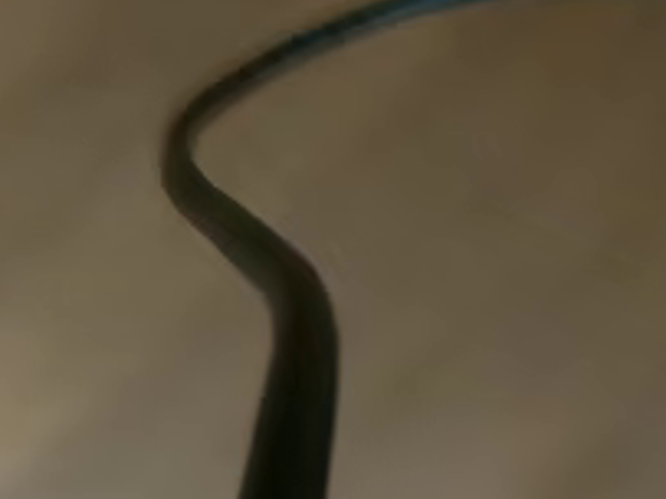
Depth estimate for the spot at <139, 333>, please. (Unit: meters) A rough figure will do.
Answer:
0.39 m
Judge whether the spot at <490, 185> lies more than 0.25 m away from the camera. (yes/no)
Answer:
Yes
Straight-line distance, the spot at <549, 96> to the spot at <139, 333> (meters)? A rough figure will do.
Answer:
0.17 m
